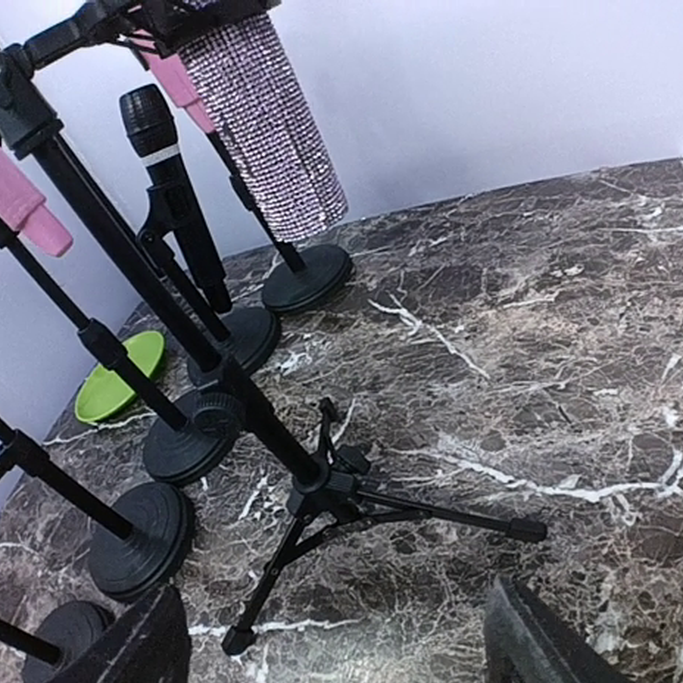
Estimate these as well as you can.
If a grasp were aimed at the exact centre of this view, on which side of the gripper would the stand @ <140, 545> be, left or right? left
If you stood where the camera is, facing the same way, which way, right or left, would you turn your head to look straight at the stand @ <140, 545>? left
Looking at this photo's reflection in a mirror, which side of the picture is the black mic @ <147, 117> on, right or left? right
To approach the black mic, should a gripper at the image's centre head left or right in the picture? left
